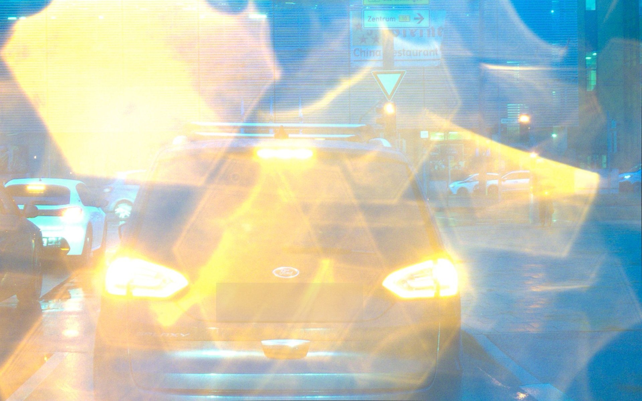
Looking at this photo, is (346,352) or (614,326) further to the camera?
(614,326)

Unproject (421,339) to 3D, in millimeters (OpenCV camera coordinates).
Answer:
(458, 633, 5101)

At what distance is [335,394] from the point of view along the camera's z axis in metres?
5.05

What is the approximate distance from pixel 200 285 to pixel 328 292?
58cm

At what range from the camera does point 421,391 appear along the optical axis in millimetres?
5100

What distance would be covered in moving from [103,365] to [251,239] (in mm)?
860

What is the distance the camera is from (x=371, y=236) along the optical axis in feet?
16.7

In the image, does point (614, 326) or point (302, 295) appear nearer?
point (302, 295)

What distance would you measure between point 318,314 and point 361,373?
0.33 metres

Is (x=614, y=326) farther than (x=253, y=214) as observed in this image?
Yes

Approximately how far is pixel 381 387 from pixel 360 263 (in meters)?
0.57

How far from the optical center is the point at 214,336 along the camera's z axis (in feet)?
16.6

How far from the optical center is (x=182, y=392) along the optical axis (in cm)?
512

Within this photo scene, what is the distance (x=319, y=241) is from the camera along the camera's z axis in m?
5.11

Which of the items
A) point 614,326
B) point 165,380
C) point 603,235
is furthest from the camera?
point 603,235

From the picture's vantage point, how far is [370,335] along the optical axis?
16.7ft

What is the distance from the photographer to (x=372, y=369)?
5.13 m

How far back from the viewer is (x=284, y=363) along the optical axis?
5071 millimetres

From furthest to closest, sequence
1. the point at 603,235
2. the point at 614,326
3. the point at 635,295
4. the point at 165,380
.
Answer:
the point at 603,235, the point at 635,295, the point at 614,326, the point at 165,380

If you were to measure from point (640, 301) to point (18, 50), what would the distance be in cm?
1779

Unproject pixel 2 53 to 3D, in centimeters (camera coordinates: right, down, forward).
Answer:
(-725, -325, 2626)

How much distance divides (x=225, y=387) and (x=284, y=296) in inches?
18.7

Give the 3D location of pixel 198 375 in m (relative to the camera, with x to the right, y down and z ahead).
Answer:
(-0.53, 0.79, 5.08)
